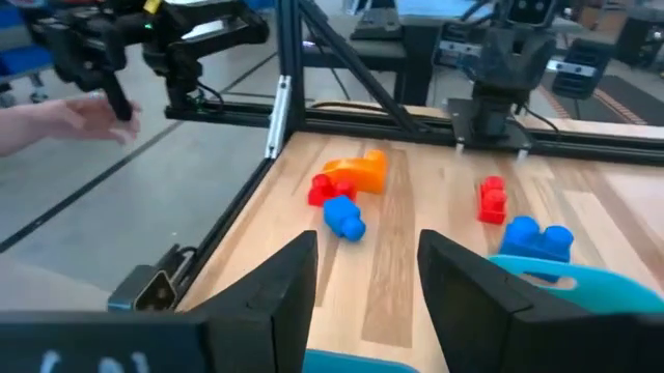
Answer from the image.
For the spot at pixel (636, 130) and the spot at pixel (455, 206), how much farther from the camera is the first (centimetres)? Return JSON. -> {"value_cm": 18.2}
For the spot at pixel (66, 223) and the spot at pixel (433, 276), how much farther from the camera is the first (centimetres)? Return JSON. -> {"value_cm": 158.4}
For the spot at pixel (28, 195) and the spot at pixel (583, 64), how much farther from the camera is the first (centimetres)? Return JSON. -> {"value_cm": 148.3}
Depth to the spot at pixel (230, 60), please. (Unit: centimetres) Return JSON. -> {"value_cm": 410.7}
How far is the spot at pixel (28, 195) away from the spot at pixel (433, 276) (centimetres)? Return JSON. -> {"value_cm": 249.0}
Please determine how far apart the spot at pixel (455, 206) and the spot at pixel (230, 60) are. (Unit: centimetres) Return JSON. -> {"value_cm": 423.6}
